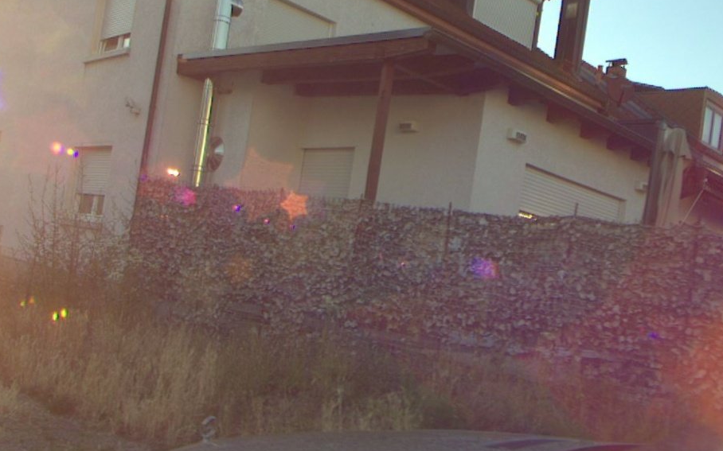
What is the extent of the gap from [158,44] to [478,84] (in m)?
5.20

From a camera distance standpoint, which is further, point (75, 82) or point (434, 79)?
point (75, 82)

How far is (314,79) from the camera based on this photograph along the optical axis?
32.3 ft

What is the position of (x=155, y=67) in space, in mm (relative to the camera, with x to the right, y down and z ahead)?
(-3004, -2213, 11436)

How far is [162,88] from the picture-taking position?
11.1 meters

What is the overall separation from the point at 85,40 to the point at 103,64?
101 cm

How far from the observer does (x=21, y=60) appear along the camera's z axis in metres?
15.3

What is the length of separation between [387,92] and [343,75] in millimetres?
1398

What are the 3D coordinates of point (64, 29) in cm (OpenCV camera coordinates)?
(-532, -338, 1407)

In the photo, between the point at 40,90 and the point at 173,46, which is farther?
the point at 40,90

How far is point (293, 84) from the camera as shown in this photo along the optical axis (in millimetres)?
10277

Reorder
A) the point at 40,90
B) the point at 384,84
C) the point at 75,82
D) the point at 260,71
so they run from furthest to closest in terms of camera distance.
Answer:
1. the point at 40,90
2. the point at 75,82
3. the point at 260,71
4. the point at 384,84

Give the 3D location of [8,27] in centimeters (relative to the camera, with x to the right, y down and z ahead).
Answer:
(-728, -392, 1619)

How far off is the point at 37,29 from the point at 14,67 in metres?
1.05

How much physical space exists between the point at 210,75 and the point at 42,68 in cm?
551

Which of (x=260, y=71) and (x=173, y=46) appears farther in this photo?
(x=173, y=46)

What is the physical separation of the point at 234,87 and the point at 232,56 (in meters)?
0.86

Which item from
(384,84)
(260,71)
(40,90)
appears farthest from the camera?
(40,90)

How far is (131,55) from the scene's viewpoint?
474 inches

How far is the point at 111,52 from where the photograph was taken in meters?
13.1

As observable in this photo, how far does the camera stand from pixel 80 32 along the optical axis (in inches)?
533

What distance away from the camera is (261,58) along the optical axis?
9686mm

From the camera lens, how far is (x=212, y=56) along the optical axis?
1046 cm
